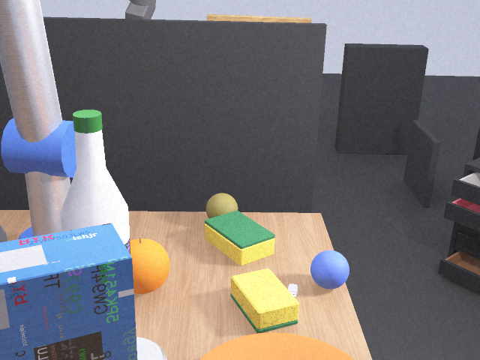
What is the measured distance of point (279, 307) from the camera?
77.3 cm

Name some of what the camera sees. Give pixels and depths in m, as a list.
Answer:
- sponge (239,237): 0.937 m

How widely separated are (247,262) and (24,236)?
0.350 metres

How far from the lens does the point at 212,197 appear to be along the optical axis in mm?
1036

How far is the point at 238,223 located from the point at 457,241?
147.9cm

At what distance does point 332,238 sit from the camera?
96.63 inches

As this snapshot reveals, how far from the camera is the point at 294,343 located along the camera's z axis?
732mm

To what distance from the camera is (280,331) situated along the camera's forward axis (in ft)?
2.565

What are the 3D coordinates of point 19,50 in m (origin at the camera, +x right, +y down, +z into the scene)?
(-0.282, -0.166, 0.758)

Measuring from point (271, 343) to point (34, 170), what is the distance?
16.41 inches

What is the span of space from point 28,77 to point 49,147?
0.337ft

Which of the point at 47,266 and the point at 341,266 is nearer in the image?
the point at 47,266

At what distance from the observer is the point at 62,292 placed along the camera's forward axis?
1.267ft

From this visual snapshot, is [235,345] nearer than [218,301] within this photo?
Yes

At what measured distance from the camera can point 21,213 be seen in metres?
1.073

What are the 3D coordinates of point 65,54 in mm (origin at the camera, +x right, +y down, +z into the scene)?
(-334, -241, 1134)

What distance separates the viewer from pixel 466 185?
2003mm

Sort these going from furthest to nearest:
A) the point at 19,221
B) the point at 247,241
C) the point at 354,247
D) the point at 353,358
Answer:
the point at 354,247 → the point at 19,221 → the point at 247,241 → the point at 353,358
